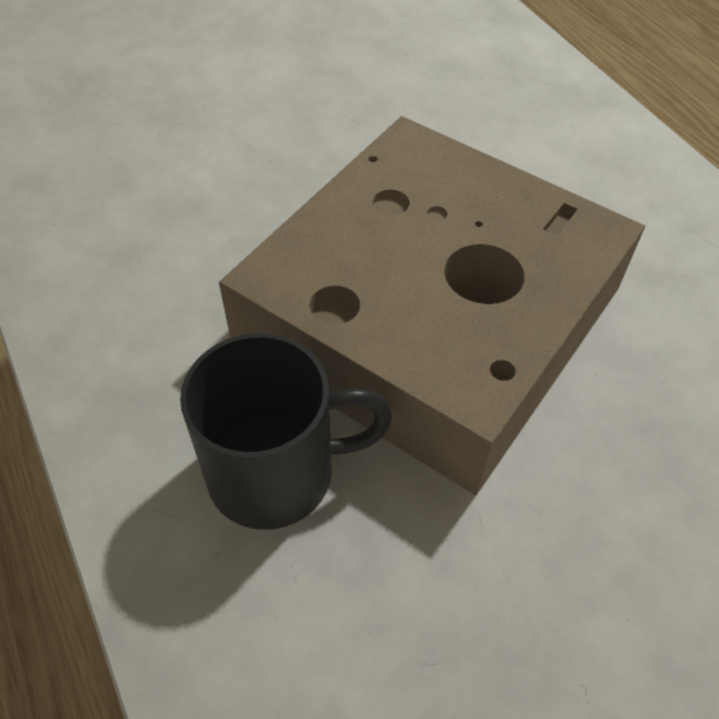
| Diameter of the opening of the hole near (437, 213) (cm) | 1.4 |
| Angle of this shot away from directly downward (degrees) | 36 |
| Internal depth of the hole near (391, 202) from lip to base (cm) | 0.7 |
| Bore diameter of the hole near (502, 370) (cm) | 1.5 |
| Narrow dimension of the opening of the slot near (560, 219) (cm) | 1.1 |
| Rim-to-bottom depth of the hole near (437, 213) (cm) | 0.4 |
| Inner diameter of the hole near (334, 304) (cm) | 3.2 |
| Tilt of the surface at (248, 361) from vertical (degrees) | 0 |
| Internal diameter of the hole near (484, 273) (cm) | 5.2 |
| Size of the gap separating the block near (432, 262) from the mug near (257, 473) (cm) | 0.8 |
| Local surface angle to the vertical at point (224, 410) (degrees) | 0 |
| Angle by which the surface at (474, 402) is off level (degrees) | 0 |
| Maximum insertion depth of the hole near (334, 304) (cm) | 1.6 |
